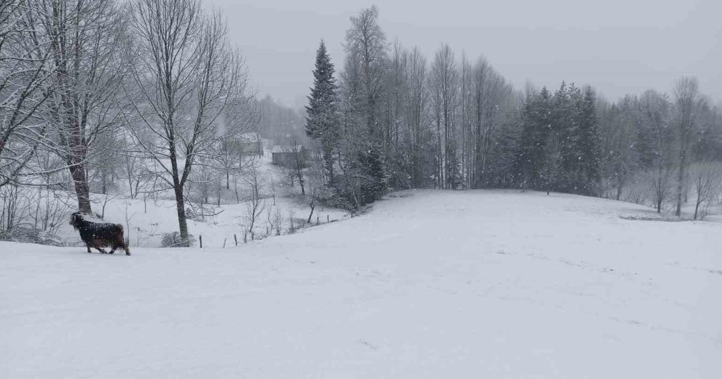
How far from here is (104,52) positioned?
10.5m

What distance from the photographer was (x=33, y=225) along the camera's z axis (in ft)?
39.2

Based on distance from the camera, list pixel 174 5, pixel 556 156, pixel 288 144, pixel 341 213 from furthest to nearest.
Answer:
pixel 288 144 → pixel 556 156 → pixel 341 213 → pixel 174 5

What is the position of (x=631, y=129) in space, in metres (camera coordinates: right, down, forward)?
(39.48, -8.74, 47.78)

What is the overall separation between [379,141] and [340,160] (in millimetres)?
5205

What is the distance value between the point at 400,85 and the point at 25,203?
33.0 metres

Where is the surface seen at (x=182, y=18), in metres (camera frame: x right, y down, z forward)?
(-6.28, -6.00, 11.52)

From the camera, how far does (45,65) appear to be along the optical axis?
808 centimetres

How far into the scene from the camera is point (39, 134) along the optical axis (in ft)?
24.6

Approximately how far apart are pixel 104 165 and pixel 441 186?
121ft

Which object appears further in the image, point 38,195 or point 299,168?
point 299,168

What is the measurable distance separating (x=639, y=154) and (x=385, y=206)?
40.3 metres

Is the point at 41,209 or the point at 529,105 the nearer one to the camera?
the point at 41,209

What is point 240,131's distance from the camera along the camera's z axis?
13.2 m

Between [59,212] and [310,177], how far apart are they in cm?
2135

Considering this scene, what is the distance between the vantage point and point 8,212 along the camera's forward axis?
460 inches

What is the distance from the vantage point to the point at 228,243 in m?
16.7

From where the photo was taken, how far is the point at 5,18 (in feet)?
21.9

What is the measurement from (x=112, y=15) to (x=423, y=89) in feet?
117

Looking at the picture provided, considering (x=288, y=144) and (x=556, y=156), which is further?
(x=288, y=144)

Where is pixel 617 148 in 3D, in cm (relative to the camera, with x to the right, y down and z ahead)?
(3530, -567, 4503)

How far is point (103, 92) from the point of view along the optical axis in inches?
428

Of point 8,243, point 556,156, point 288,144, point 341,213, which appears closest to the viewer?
point 8,243
